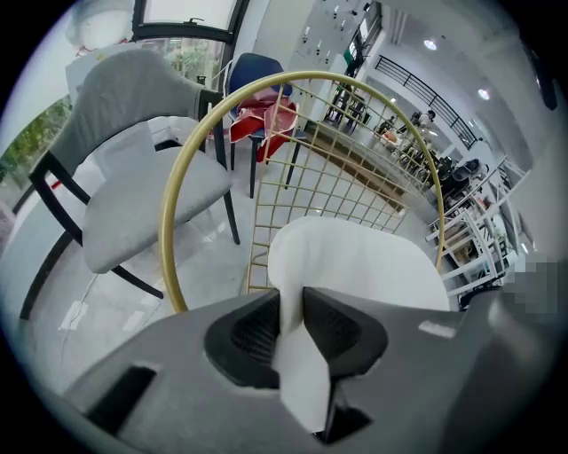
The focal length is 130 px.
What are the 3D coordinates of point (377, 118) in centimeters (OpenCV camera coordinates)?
(311.6, -371.0, 334.4)

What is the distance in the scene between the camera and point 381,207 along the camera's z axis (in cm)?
140.6

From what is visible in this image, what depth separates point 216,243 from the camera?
2.102 feet

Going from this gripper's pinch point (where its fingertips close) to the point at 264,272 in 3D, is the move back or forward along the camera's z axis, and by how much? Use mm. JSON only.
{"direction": "forward", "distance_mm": 531}

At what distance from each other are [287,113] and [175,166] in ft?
2.761

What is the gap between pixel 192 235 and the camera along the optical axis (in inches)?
24.38

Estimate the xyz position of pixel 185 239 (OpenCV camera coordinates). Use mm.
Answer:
(-523, 73, 596)

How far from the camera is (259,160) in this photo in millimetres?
677

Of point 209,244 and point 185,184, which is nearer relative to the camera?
point 185,184

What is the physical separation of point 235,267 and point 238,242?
128 millimetres

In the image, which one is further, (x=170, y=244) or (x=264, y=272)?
(x=264, y=272)

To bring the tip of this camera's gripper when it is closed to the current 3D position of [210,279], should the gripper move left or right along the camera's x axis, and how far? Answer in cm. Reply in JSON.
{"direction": "left", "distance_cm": 35.8}

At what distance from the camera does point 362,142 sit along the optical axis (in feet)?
6.700

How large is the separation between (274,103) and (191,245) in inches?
35.88

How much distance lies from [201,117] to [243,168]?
73.9cm

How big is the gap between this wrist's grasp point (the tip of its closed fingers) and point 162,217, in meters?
0.125

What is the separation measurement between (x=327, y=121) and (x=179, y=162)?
2.816 metres

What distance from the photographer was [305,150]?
61.80 inches

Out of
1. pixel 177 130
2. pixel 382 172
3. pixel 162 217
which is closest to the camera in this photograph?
pixel 162 217

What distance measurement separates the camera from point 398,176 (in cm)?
173.9

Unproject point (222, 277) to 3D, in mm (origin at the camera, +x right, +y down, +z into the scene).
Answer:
(-302, 240, 567)

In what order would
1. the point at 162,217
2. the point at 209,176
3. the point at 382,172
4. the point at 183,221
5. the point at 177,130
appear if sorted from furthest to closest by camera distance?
the point at 382,172
the point at 177,130
the point at 209,176
the point at 183,221
the point at 162,217

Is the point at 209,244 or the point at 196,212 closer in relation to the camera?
the point at 196,212

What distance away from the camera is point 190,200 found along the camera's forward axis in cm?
24.7

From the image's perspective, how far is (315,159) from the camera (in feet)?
4.938

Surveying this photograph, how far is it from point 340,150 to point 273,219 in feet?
5.269

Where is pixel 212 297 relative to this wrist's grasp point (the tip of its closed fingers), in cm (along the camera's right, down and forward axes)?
(-33.7, 26.4, 39.6)
